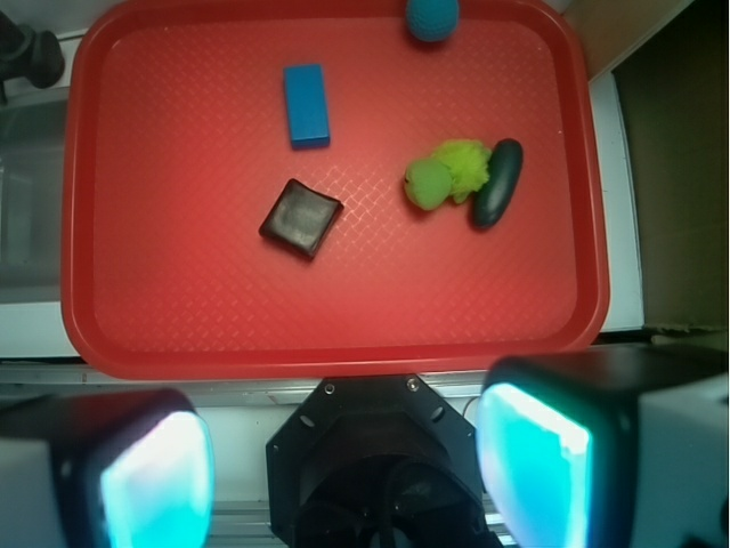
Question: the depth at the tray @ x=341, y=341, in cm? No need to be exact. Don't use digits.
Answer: Twenty-eight centimetres

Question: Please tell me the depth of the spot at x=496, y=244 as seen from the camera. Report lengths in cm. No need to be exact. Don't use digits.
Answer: Twenty-nine centimetres

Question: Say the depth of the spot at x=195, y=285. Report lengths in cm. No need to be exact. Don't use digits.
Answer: Twenty-eight centimetres

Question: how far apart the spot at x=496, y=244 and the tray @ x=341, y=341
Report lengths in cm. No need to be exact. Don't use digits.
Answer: Fourteen centimetres

